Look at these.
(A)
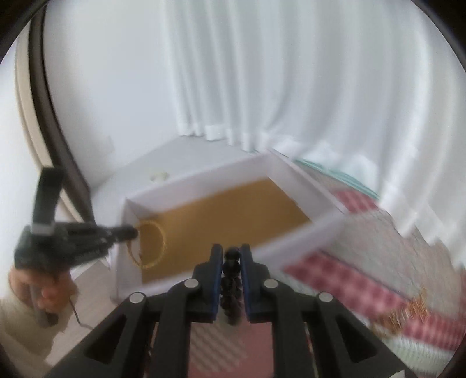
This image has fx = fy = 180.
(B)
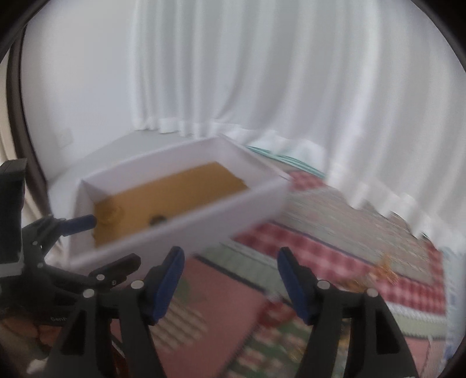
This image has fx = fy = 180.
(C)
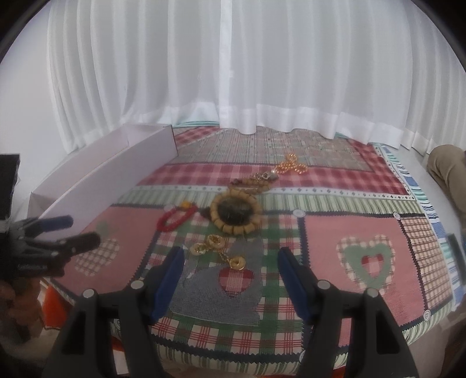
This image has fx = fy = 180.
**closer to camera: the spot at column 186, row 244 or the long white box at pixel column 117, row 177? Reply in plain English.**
The spot at column 186, row 244 is in front.

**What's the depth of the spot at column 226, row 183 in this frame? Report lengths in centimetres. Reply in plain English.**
38 cm from the camera.

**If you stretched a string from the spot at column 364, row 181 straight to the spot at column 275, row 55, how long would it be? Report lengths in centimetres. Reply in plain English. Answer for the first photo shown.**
Best guess: 52 cm.

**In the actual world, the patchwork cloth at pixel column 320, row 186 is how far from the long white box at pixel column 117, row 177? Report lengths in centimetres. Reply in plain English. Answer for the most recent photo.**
I'd say 46 cm.

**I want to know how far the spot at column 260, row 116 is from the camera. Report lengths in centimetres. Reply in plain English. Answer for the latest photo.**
60 cm, roughly.

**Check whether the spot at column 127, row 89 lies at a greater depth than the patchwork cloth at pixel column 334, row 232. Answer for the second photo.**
Yes

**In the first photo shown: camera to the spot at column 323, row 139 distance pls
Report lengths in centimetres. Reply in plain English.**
The spot at column 323, row 139 sits about 54 cm away.

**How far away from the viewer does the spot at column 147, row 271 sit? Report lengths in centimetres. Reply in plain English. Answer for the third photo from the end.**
Roughly 36 cm.

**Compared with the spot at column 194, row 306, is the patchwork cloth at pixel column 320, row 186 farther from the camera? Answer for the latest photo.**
Yes

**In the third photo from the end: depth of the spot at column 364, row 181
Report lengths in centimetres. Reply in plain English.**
About 48 cm from the camera.

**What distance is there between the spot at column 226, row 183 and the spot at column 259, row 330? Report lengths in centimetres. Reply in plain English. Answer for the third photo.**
About 29 cm, straight-line.

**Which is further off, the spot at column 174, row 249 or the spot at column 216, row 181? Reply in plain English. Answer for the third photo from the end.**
The spot at column 216, row 181, it's more distant.

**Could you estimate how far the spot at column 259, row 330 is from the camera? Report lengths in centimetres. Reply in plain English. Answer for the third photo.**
It's roughly 17 cm from the lens.

